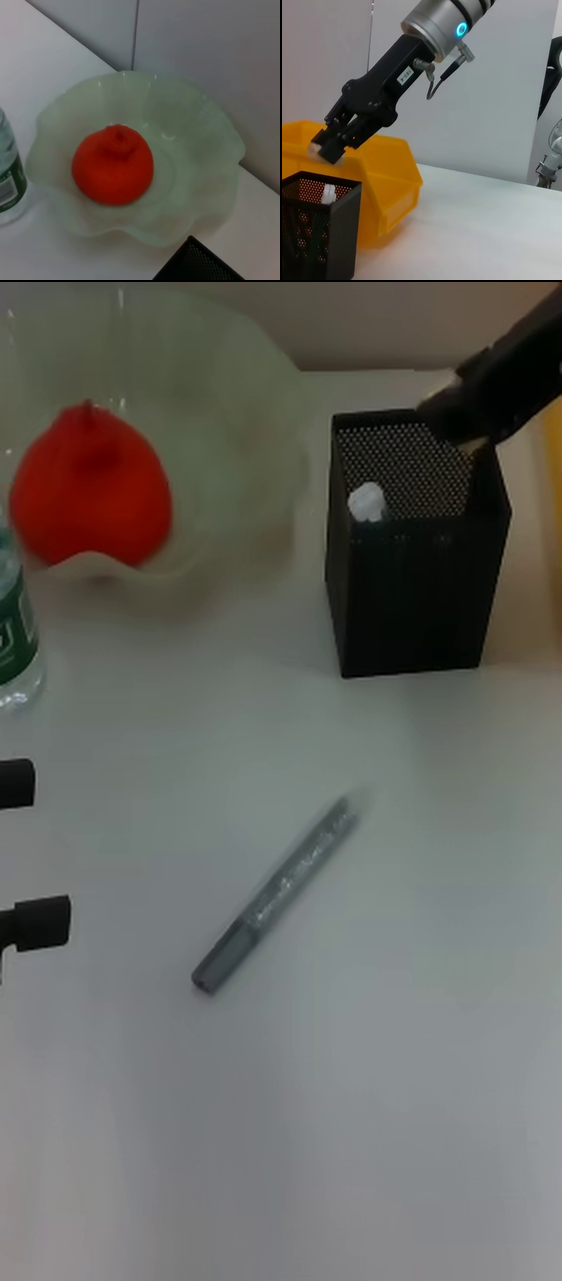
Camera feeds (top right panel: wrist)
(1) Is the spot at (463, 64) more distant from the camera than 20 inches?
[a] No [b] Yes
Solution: b
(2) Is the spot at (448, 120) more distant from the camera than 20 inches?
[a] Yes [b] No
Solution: a
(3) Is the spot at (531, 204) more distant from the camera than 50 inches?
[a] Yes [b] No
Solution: b
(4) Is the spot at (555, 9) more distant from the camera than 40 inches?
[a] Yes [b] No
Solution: b
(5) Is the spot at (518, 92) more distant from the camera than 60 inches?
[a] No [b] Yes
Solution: a
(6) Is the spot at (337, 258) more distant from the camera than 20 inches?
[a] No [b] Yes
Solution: a
